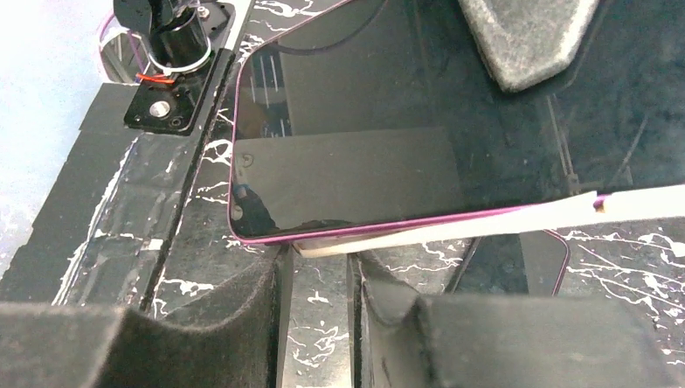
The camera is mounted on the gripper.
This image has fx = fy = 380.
> The point at (340, 152) or the point at (72, 200), which one's closer?
The point at (340, 152)
> The point at (619, 154) or the point at (637, 280), which one's closer?
The point at (619, 154)
> The point at (681, 245) or the point at (382, 299), which one's closer?
The point at (382, 299)
> How far does the point at (636, 239) lie from the point of view of this shot?
339 millimeters
> Could you tell me how far apart the point at (72, 200) and the point at (681, 245) really are?
550 millimeters
